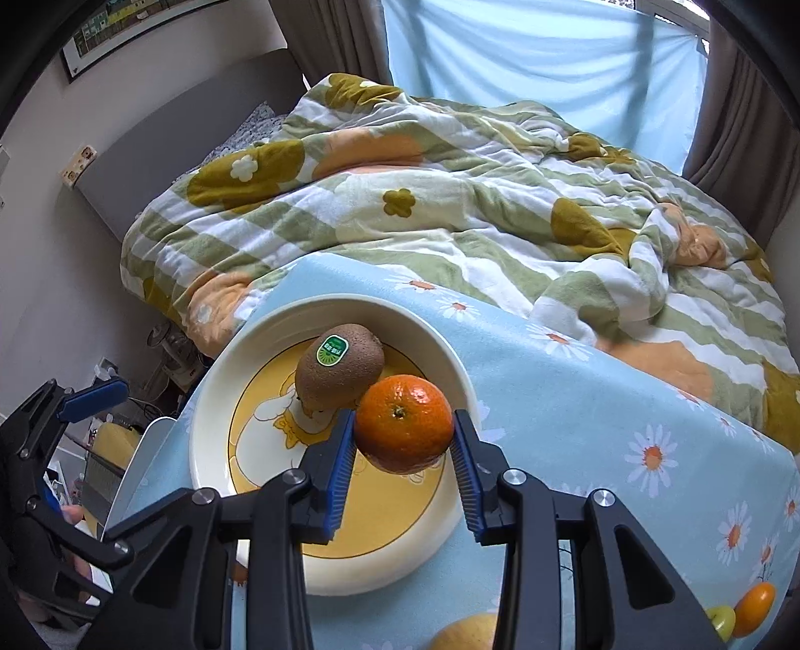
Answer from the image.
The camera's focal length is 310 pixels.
Quick one: is the tangerine at pixel column 404, row 416 under 1 cm wide? Format: JSON
Answer: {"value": false}
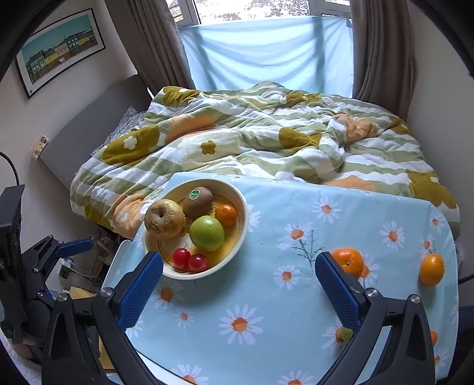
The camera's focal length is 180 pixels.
Quick one: is the green fruit at pixel column 206, row 230 under 2.3 cm wide? Format: JSON
Answer: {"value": false}
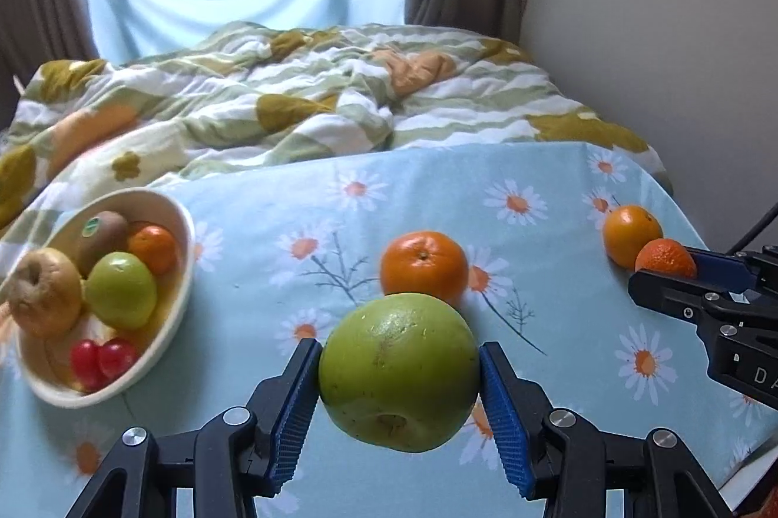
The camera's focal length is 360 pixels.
Quick one: is the large green apple at pixel column 398, row 367 under 2 cm wide? Format: JSON
Answer: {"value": false}
